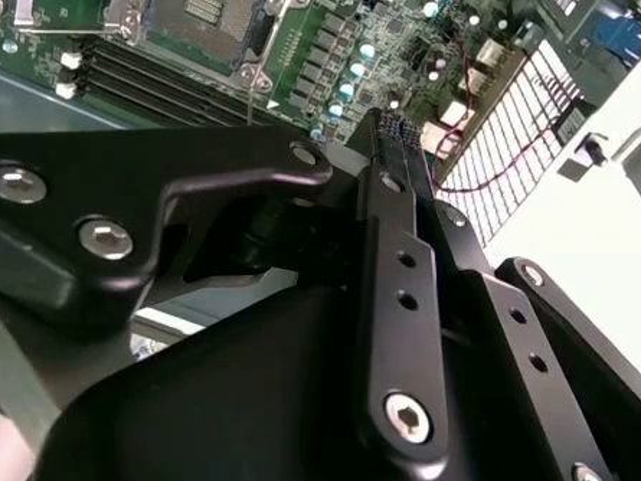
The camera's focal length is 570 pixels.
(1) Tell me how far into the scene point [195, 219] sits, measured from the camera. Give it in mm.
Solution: 99 millimetres from the camera.
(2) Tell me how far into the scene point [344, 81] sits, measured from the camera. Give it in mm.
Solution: 338 millimetres from the camera.
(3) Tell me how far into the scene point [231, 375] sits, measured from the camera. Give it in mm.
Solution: 73 millimetres from the camera.
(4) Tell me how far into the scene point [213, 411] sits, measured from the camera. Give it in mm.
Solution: 67 millimetres from the camera.
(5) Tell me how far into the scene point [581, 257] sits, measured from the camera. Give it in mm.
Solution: 433 millimetres from the camera.
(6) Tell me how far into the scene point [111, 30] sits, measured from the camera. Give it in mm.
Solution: 324 millimetres from the camera.
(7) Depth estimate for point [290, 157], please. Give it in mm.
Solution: Maybe 115 millimetres.
